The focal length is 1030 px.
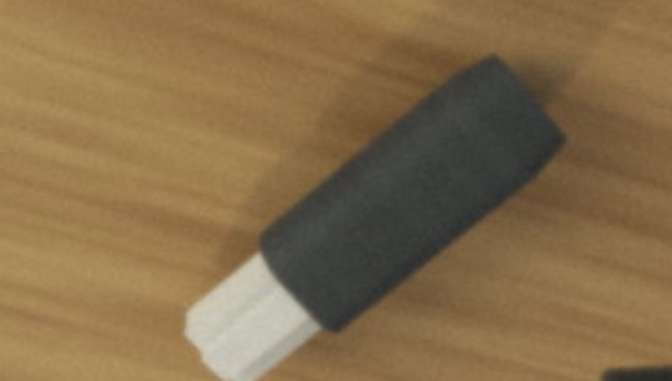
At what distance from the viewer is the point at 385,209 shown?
130 millimetres

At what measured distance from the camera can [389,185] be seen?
129mm

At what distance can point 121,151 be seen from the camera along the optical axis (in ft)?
0.453

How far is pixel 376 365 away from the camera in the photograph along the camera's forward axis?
0.501ft

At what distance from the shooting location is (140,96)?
136mm

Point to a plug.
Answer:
[378,218]
